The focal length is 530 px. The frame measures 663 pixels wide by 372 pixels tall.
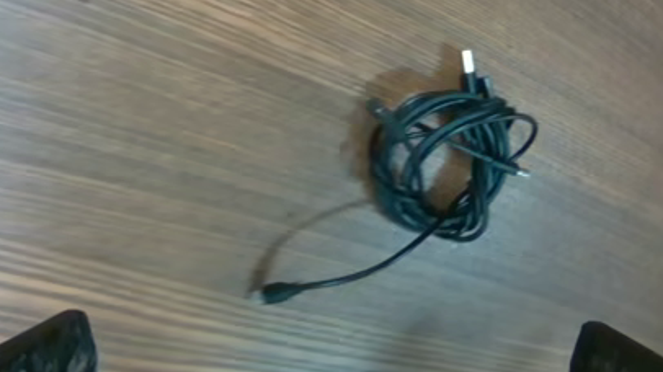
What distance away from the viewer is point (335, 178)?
29.5 centimetres

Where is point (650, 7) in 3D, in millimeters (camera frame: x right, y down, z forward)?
(221, -123, 353)

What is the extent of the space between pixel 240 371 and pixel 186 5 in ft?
0.65

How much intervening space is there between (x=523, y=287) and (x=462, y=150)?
4.65 inches

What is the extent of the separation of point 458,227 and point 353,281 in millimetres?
70

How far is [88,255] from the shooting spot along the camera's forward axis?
0.839 ft

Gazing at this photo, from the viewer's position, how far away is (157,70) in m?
0.25

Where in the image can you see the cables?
[446, 157]

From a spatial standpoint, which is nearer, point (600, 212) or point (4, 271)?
point (4, 271)

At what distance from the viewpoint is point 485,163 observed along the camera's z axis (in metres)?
0.31

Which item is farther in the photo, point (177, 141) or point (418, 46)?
point (418, 46)

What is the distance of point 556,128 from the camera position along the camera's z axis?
0.35 metres

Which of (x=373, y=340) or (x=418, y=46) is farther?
(x=373, y=340)

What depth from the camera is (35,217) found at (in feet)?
0.80

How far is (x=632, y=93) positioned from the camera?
0.37 m

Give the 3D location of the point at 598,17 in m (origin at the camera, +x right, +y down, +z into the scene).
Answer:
(0.176, -0.111, 0.338)

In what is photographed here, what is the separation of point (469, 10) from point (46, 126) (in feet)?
0.75

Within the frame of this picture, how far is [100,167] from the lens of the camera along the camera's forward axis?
24.7 centimetres
